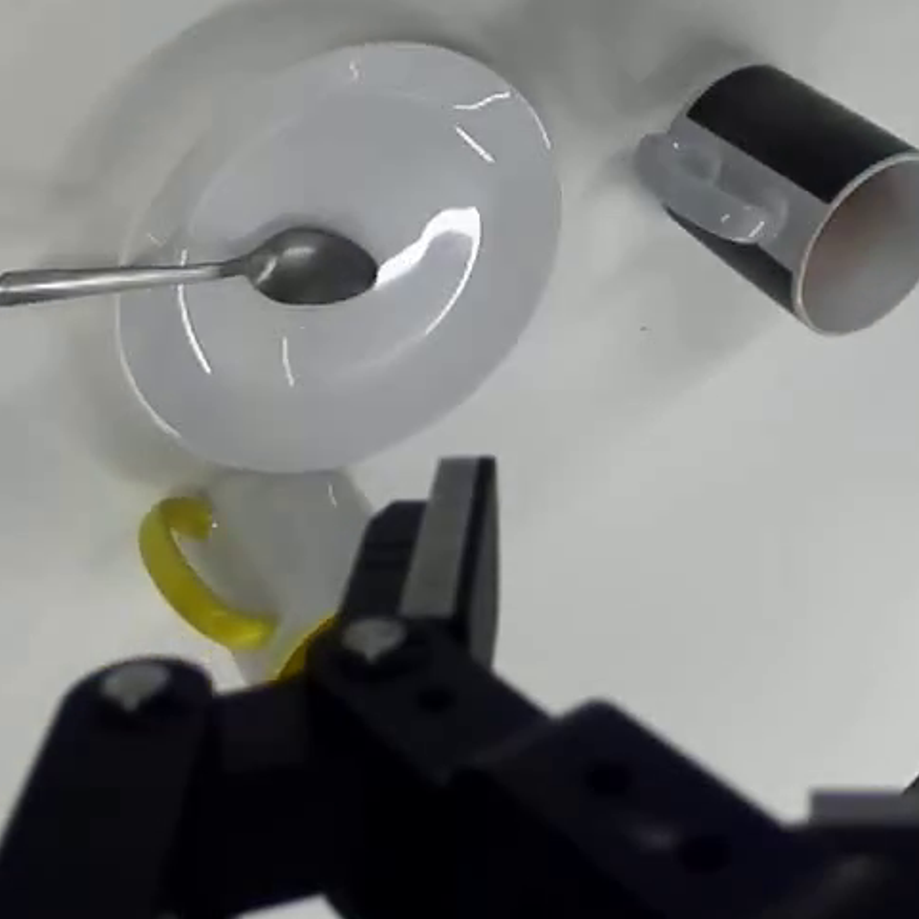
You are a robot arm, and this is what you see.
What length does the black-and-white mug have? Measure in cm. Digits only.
13
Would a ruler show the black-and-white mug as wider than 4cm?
Yes.
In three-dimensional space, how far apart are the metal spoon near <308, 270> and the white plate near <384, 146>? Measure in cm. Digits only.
6
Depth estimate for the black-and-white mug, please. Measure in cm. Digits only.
53
